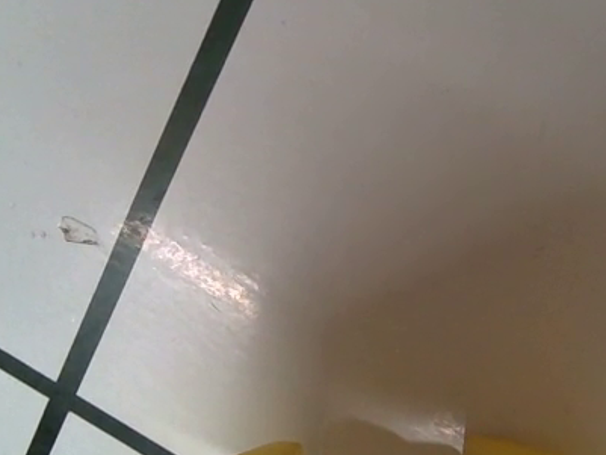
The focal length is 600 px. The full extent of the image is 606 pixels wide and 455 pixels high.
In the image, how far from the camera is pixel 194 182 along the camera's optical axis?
0.088 meters

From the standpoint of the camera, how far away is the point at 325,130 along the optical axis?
3.16 inches

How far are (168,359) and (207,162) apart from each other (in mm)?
33

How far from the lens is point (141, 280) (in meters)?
0.095

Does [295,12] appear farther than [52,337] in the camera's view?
No

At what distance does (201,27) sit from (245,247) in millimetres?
30

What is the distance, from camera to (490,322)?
8.1cm

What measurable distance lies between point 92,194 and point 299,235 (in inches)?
1.26

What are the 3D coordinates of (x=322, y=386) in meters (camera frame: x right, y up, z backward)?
(0.003, -0.025, -0.092)

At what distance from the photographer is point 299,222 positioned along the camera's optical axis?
0.085 meters

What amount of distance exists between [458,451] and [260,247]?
43mm

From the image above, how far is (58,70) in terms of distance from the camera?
88 mm

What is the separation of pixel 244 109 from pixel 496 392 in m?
0.054

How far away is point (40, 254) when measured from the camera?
0.099 metres

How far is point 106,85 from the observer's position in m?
0.087

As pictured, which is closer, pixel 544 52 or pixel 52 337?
pixel 544 52

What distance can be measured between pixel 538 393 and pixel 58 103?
81 mm

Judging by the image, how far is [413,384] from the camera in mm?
87

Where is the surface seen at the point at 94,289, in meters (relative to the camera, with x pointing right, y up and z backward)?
(-0.033, -0.010, -0.098)

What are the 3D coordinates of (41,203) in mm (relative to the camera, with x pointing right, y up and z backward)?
(-39, 4, -96)

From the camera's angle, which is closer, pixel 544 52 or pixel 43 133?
pixel 544 52
